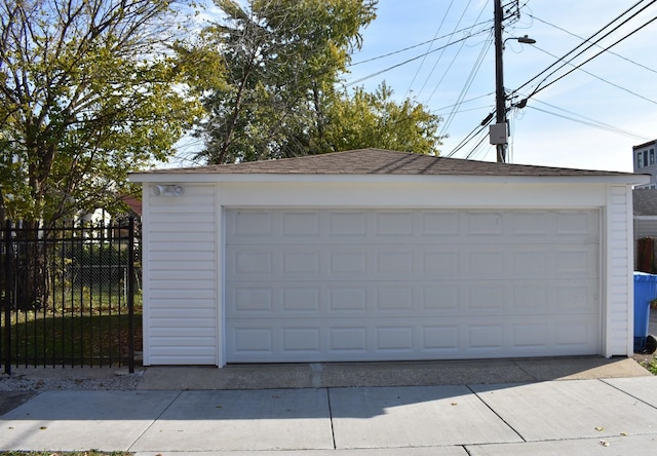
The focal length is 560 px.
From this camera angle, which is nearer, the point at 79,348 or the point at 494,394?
the point at 494,394

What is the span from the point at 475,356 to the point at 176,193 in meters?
4.65

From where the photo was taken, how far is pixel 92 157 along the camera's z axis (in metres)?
12.2

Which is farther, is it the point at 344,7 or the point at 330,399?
the point at 344,7

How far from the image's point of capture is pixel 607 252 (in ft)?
25.3

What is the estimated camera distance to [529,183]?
24.8 ft

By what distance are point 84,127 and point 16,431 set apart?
302 inches

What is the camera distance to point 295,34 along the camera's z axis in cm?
2100

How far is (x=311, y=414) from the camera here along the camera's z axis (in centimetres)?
584

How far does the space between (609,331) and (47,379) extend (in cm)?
744

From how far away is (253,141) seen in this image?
63.9 ft

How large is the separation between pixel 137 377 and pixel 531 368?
5.07 metres

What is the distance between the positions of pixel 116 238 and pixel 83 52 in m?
5.97

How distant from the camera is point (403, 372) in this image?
7.13 meters

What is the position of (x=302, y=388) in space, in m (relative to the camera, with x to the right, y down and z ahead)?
(-0.32, 1.95, 6.75)

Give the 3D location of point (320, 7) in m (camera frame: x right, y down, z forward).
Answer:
(-0.31, -8.89, 22.50)

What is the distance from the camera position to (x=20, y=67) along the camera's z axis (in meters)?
11.0

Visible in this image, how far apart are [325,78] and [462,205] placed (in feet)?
56.1

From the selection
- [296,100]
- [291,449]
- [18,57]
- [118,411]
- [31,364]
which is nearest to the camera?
[291,449]

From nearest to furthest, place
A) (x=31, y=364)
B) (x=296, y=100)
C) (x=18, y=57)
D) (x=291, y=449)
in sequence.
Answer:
(x=291, y=449) → (x=31, y=364) → (x=18, y=57) → (x=296, y=100)

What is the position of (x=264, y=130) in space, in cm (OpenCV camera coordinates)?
(-225, -341, 1956)

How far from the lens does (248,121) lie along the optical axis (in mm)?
19562

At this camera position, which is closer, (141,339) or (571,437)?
(571,437)
